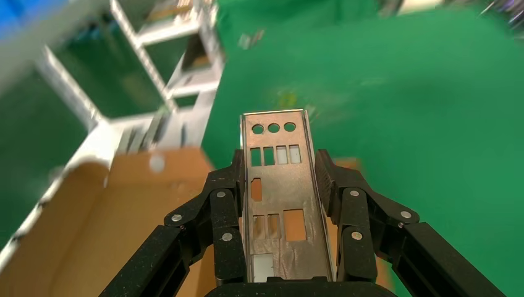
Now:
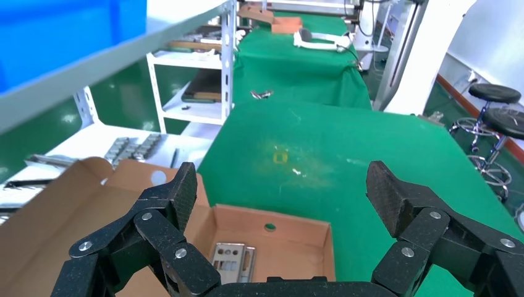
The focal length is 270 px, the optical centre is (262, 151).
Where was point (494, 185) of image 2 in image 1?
out of view
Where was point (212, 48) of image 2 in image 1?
[191, 7]
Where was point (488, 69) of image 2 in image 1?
out of view
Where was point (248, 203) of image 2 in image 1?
hidden
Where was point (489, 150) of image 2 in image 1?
out of view
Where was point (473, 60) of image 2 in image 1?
out of view
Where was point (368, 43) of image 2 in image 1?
out of view
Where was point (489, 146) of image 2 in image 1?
out of view
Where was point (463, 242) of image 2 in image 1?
on the gripper
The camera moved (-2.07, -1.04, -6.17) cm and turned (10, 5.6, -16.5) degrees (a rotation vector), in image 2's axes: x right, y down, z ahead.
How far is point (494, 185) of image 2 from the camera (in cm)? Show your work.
In image 1: out of view, so can't triangulate
Depth ≈ 173.7 cm
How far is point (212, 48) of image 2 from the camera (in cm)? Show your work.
In image 1: (191, 7)
Lens distortion: small
With the camera's turn undone = (191, 7) rotated by (-10, -5.6, 16.5) degrees = (205, 43)
Parallax in x = 205 − 212 = -7 px, too small to triangulate
Depth ≈ 143.3 cm
